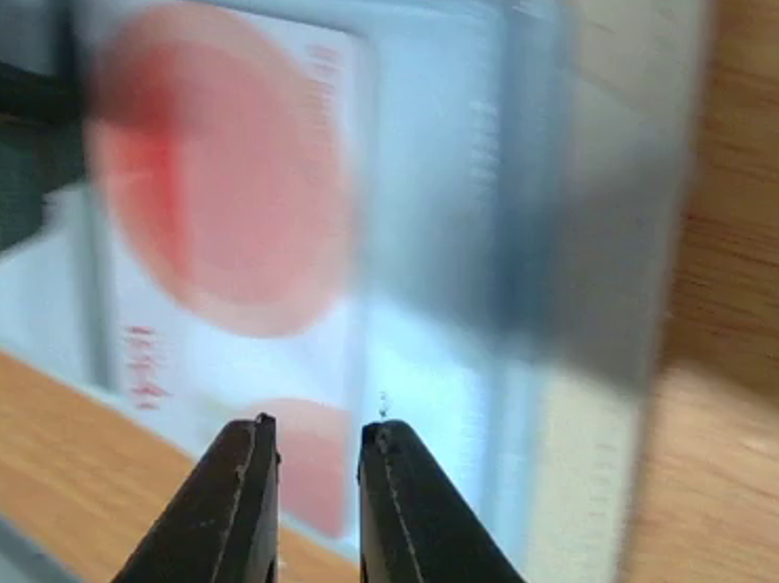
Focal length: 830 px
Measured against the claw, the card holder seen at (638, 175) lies right.
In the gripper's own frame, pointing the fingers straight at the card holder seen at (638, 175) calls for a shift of 3.6 cm to the right and 3.1 cm up.
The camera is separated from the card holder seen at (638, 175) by 9.3 cm.
